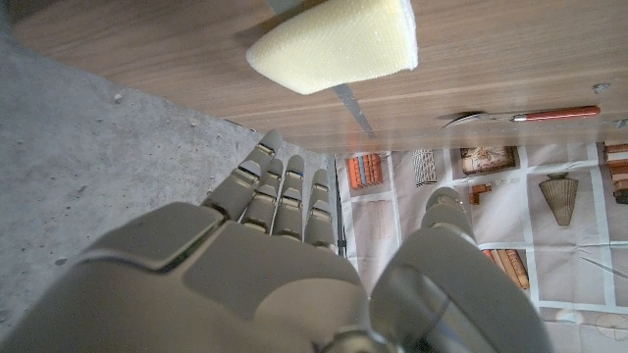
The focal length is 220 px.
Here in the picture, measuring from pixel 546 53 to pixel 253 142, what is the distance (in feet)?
1.38

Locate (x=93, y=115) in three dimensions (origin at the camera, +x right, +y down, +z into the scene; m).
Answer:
(-0.222, -0.063, 0.216)

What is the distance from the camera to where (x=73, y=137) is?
0.20 metres

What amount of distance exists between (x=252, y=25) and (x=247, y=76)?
7.8cm

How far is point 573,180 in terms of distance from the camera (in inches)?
23.36

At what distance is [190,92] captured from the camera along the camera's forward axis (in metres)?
0.26

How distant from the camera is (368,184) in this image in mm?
817

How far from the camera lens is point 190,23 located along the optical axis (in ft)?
0.47

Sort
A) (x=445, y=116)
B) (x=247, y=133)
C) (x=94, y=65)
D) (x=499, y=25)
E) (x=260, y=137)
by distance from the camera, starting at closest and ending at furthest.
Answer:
1. (x=499, y=25)
2. (x=94, y=65)
3. (x=445, y=116)
4. (x=247, y=133)
5. (x=260, y=137)

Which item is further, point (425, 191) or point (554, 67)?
point (425, 191)

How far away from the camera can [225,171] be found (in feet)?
1.24

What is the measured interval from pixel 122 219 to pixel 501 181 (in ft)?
2.86

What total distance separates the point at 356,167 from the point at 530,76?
2.034ft

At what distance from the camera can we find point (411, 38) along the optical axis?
13.2cm

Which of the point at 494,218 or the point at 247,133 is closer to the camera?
the point at 247,133

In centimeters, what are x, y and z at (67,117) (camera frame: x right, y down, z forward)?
(-22.8, -5.6, 19.9)

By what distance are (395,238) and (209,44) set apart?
0.77 meters

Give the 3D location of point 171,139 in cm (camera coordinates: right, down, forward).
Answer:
(-19.4, -5.4, 28.8)

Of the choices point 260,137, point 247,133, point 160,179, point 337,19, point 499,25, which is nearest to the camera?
point 337,19

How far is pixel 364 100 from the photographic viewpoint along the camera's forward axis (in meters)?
0.28

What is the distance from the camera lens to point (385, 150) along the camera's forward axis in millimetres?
739

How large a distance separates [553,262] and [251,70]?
2.898 ft

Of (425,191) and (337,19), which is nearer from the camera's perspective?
(337,19)
